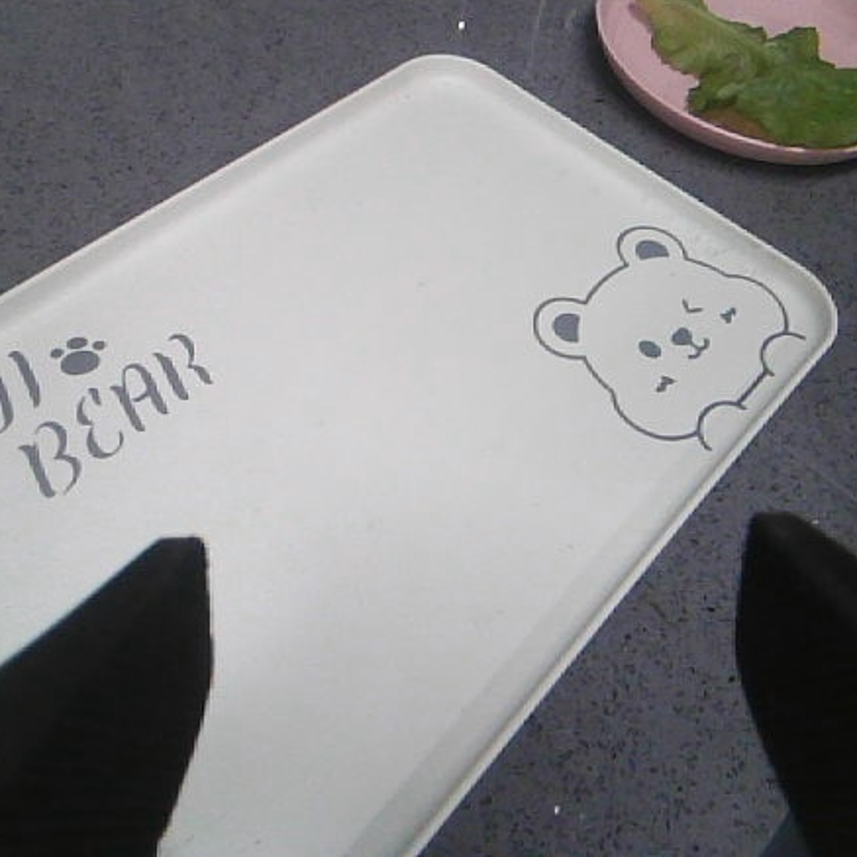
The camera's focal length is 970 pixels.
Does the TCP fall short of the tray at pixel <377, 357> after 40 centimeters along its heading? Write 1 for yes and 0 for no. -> 0
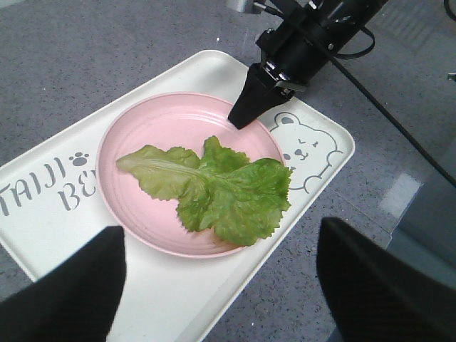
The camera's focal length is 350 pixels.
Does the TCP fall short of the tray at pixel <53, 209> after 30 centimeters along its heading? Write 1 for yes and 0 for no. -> 0
